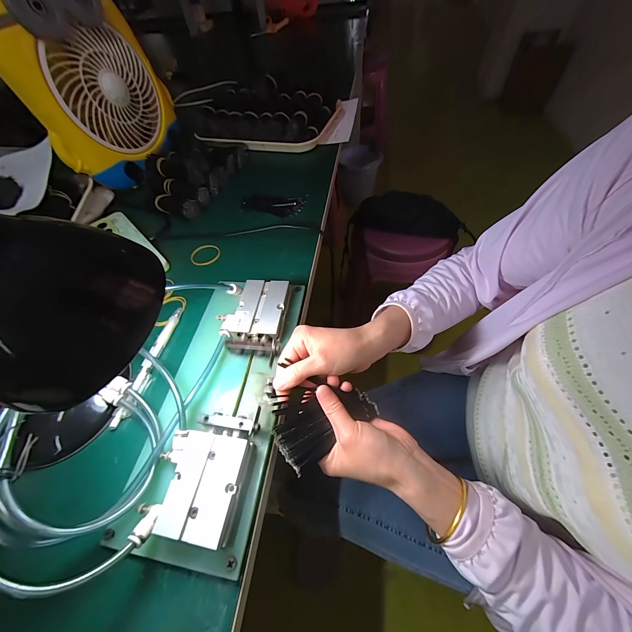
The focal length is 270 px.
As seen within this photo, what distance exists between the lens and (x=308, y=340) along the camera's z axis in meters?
0.278

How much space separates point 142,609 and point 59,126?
0.620 meters

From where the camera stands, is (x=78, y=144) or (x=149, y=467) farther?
(x=78, y=144)

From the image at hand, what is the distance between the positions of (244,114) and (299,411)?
60.3 centimetres

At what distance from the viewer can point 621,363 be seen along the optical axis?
0.544ft

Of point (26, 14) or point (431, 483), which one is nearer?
point (431, 483)

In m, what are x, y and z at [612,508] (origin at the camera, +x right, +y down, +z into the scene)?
(0.180, 0.117, 0.166)

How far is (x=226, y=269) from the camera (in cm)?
40.0

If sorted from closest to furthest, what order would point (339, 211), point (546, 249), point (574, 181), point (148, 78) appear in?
point (574, 181) < point (546, 249) < point (148, 78) < point (339, 211)

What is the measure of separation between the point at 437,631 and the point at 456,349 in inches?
30.57

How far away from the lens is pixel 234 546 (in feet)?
0.695

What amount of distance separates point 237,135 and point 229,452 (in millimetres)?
595

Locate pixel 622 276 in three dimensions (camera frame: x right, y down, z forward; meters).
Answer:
(0.192, -0.025, 0.171)

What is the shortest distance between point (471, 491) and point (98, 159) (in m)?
0.703

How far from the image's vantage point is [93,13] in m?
0.423

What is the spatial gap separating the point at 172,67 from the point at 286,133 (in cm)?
79.3

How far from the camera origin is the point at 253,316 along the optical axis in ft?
1.010

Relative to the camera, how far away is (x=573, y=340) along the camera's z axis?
194 mm

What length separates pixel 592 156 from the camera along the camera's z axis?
0.675 ft

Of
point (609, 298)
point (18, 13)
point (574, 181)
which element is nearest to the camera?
point (609, 298)

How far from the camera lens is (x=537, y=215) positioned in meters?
0.255

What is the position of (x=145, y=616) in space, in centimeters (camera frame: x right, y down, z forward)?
(-12.6, 22.2, 20.2)

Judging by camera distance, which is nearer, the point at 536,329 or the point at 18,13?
the point at 536,329
